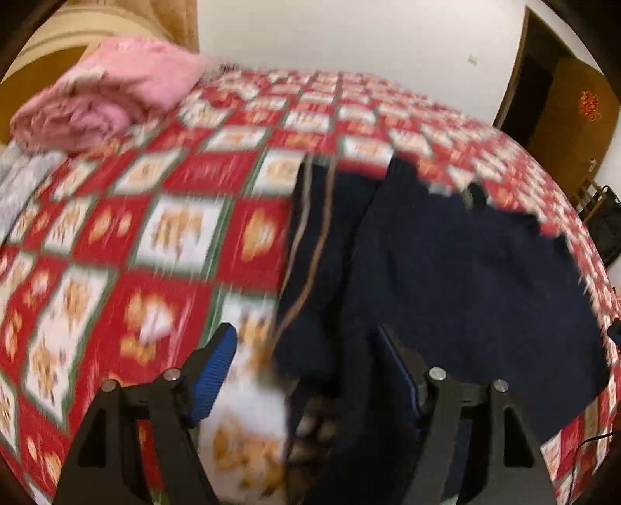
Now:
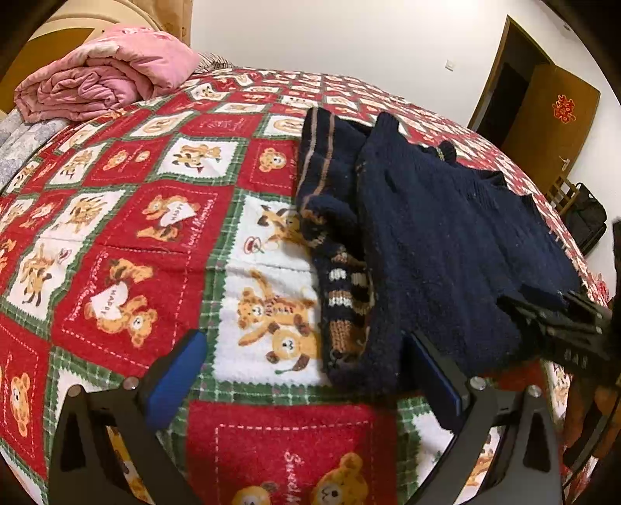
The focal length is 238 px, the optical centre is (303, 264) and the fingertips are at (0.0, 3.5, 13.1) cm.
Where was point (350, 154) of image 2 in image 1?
[347, 230]
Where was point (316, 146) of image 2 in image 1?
[309, 218]
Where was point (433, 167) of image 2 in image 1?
[454, 226]
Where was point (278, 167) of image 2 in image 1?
[266, 244]
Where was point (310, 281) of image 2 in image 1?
[281, 422]
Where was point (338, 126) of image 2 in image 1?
[339, 184]
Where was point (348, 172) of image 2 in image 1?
[341, 265]
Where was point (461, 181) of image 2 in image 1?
[487, 239]
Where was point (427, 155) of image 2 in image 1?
[449, 208]
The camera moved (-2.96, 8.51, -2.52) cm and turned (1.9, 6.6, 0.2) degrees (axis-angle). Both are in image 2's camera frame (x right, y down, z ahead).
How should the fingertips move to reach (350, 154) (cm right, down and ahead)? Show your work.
Same point in image 1: (347, 230)
Lens distortion: too large to triangulate
Depth ≈ 21.0 cm
Right of the camera ≈ 4.5 cm
Down from the camera ≈ -10.6 cm
From the fingertips = (right, down, depth) − fingertips = (4.5, -10.6, 21.0) − (0.0, 3.5, 13.1) = (4.5, -14.1, 7.9) cm
Would closing now pinch that exact spot? no
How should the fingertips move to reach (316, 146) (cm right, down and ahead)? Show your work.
Same point in image 1: (309, 218)
Lens distortion: too large to triangulate
Depth ≈ 21.0 cm
Right of the camera ≈ 1.2 cm
Down from the camera ≈ -11.4 cm
From the fingertips = (right, down, depth) − fingertips = (1.2, -11.4, 21.0) − (0.0, 3.5, 13.1) = (1.2, -14.9, 7.9) cm
Would closing now pinch that exact spot? no
